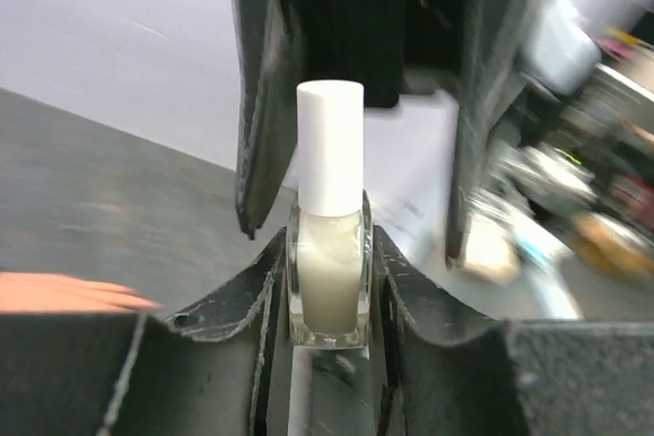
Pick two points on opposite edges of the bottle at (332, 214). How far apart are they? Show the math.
Physical size ~ 2.0 cm
Opposite edges: (290, 214), (369, 214)
Apparent size = 369 - 290 = 79 px
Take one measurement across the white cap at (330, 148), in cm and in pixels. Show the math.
Physical size ~ 1.5 cm
Opposite edges: (297, 148), (363, 148)
Apparent size = 363 - 297 = 66 px
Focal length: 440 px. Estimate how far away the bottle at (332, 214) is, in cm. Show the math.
Distance from the camera = focal length * physical size / apparent size = 440 * 2.0 / 79 = 11.1 cm
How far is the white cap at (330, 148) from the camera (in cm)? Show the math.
Distance from the camera = focal length * physical size / apparent size = 440 * 1.5 / 66 = 10.0 cm
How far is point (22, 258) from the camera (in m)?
0.508
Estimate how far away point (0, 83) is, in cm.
75.9
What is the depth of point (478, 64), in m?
0.127
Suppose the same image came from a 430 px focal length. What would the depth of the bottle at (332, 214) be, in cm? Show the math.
Distance from the camera = focal length * physical size / apparent size = 430 * 2.0 / 79 = 10.9 cm
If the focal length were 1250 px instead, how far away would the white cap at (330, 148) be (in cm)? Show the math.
Distance from the camera = focal length * physical size / apparent size = 1250 * 1.5 / 66 = 28.4 cm
